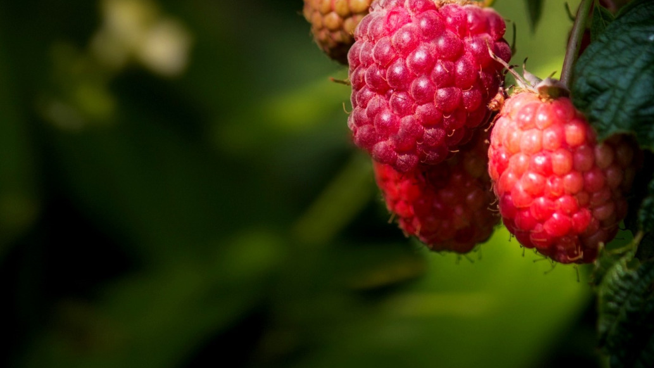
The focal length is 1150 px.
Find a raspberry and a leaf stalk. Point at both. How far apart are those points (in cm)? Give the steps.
Raspberry: pixel (423, 77), depth ≈ 13.9 cm
Leaf stalk: pixel (582, 22), depth ≈ 13.5 cm
Offset in the image plane ≈ 1.9 cm
Depth offset = 13.9 - 13.5 = 0.4 cm
Total distance = sqrt(offset in the image plane^2 + depth offset^2) = sqrt(1.9^2 + 0.4^2) = 1.9 cm
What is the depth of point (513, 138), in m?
0.135
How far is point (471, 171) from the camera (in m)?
0.151
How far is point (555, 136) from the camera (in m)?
0.133
